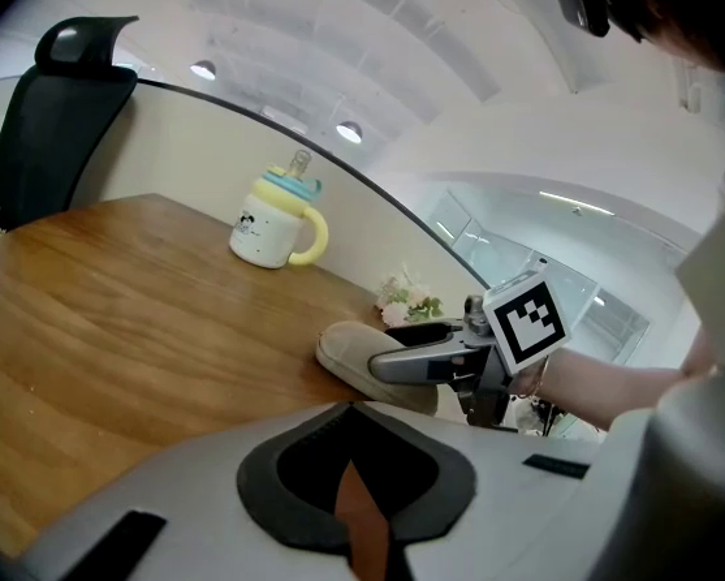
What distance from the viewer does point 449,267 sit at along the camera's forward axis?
71.1cm

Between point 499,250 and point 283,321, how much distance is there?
421.5 centimetres

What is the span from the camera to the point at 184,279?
187mm

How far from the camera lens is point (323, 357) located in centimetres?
19.8

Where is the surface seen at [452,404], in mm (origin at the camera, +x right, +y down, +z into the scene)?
(158, 194, 293)

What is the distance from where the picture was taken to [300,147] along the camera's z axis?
1.351ft

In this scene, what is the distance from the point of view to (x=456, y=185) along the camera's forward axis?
3.215 metres

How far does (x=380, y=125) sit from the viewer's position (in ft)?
12.516

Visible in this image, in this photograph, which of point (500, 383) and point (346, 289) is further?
point (346, 289)

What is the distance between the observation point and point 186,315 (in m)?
0.152

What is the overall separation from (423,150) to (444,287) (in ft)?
11.271

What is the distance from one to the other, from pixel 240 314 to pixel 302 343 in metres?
0.083

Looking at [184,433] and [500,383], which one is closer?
[184,433]

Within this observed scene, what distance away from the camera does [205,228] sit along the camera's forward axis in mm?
327

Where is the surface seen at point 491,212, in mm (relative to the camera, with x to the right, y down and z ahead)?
(2635, -1611, 3552)

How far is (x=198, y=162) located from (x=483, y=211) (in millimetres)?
4456

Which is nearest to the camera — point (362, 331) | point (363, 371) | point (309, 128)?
point (363, 371)
